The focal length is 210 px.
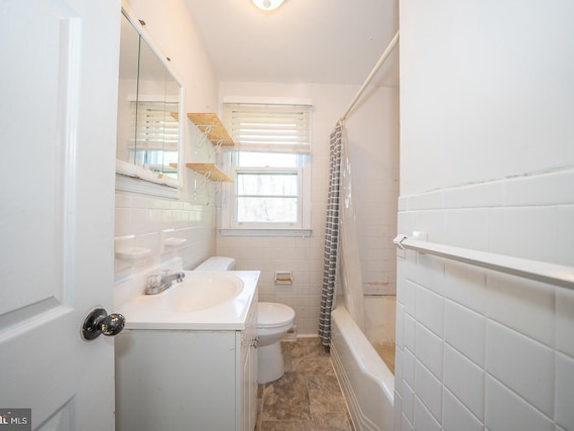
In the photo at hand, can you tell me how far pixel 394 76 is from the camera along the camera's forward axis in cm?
193

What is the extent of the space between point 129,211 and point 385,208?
1.98 meters

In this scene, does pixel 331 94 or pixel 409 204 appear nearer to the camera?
pixel 409 204

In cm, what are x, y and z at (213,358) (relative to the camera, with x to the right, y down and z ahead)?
(-23, 45, 65)

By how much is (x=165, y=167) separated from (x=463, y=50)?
1.22 metres

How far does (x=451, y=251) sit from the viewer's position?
1.48 ft

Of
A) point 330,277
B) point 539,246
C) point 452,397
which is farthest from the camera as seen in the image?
point 330,277

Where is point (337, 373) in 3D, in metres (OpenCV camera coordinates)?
(0.36, 1.13, 1.50)

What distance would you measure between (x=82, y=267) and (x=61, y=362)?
17 cm

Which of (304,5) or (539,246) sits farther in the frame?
(304,5)

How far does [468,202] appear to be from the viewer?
49 centimetres

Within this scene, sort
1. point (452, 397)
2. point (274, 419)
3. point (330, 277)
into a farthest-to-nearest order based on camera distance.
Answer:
point (330, 277), point (274, 419), point (452, 397)

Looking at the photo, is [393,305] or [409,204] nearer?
[409,204]

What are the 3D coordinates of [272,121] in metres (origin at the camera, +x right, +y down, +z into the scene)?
(-0.13, -0.89, 1.98)

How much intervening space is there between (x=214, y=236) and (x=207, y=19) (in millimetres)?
1602

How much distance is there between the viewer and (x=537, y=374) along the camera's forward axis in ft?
1.22

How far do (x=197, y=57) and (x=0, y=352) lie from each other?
1.79m

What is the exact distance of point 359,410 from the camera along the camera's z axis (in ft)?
3.58

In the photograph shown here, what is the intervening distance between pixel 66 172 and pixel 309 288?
1.87m

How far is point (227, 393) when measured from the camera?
0.66 m

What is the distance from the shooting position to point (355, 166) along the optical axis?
2037 mm

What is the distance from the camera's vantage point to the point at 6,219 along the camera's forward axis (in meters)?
0.30

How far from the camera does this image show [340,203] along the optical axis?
67.8 inches
